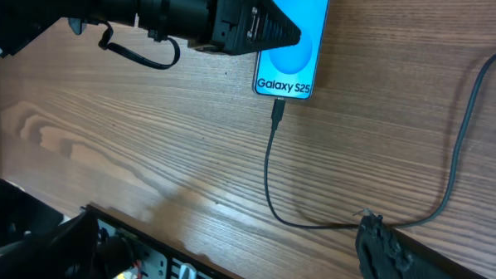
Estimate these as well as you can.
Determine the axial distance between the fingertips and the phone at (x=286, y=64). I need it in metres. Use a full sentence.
The forward offset of the phone at (x=286, y=64) from the gripper's fingertips along the tool axis is 0.224 m.

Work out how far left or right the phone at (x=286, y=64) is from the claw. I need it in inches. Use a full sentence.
The arm's lateral step to align the jaws with the phone at (x=286, y=64) is 2.4 in right.

